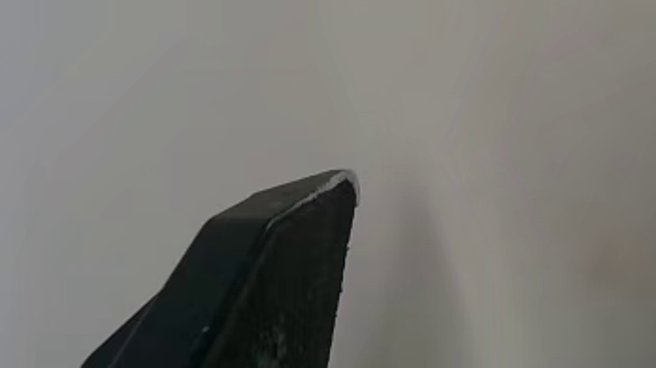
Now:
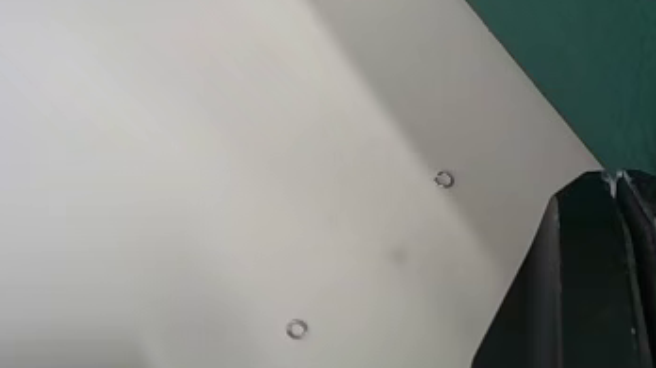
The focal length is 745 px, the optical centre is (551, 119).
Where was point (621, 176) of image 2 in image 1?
on the gripper
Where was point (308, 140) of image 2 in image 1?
out of view
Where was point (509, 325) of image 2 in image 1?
on the gripper
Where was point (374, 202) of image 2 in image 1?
out of view
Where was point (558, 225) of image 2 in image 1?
on the gripper
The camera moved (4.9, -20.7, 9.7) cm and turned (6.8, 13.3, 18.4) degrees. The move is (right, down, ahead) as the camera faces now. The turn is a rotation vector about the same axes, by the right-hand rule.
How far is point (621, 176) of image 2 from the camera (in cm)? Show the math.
Match in image 1: it moves with the camera, so can't triangulate
Estimated depth: about 8.8 cm
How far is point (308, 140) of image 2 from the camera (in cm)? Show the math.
Match in image 1: out of view, so can't triangulate
Estimated depth: about 13.8 cm
